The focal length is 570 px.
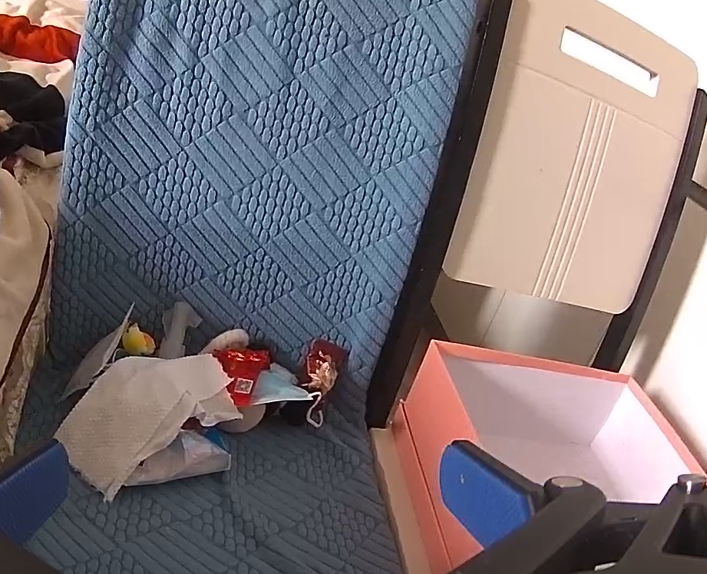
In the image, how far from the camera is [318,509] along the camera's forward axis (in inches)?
19.59

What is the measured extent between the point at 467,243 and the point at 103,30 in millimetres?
412

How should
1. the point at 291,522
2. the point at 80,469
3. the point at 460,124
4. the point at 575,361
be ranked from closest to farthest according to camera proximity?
the point at 80,469 < the point at 291,522 < the point at 460,124 < the point at 575,361

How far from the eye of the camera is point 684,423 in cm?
69.3

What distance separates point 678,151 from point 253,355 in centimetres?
56.5

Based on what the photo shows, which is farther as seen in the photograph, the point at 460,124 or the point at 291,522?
the point at 460,124

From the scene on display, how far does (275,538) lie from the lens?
448 mm

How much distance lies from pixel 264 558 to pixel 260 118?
0.385m

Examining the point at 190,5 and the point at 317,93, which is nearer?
the point at 190,5

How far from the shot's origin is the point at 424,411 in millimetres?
578

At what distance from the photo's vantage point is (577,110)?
1.863 ft

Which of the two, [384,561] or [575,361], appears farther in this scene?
[575,361]

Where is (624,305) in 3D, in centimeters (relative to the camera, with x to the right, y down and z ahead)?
(35.5, 2.0, 68.7)

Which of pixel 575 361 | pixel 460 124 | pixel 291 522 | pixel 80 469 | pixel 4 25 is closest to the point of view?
pixel 80 469

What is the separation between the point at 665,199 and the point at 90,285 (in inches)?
26.55

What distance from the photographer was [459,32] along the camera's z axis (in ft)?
1.634

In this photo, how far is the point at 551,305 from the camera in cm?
112.4

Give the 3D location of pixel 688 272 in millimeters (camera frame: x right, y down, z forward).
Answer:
(505, -26, 750)

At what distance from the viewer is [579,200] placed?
2.005 feet

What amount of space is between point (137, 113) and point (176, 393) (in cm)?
25.5

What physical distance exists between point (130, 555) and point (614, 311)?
0.617 m

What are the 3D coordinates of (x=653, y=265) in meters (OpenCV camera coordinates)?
(0.391, -0.031, 0.669)

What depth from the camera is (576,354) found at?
1003 mm
